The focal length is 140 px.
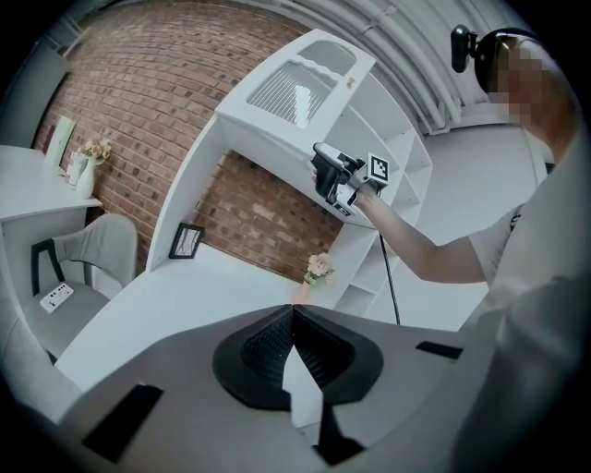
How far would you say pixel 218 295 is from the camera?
443mm

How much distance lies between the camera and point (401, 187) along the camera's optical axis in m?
0.636

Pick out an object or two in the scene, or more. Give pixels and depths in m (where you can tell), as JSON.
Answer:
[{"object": "small flower pot", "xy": [319, 269], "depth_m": 0.588}, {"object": "door", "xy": [295, 88]}]

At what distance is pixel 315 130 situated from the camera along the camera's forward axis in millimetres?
353

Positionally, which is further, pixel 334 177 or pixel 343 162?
pixel 334 177

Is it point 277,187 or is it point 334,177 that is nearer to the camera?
point 334,177

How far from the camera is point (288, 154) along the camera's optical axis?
36.1cm

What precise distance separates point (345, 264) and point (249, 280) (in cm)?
46.5

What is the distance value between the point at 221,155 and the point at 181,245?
0.397 m

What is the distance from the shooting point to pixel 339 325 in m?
0.069

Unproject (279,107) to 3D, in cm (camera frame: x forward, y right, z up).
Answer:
(32.5, -4.3, 38.3)

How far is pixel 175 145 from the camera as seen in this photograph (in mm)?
470

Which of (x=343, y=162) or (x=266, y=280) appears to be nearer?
(x=343, y=162)

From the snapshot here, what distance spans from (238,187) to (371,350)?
2.313 feet

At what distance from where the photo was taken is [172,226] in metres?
0.374

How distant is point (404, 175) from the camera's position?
54.5 cm

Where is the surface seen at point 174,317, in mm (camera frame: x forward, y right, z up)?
(258, -300, -205)

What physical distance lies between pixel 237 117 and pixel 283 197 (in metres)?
0.438
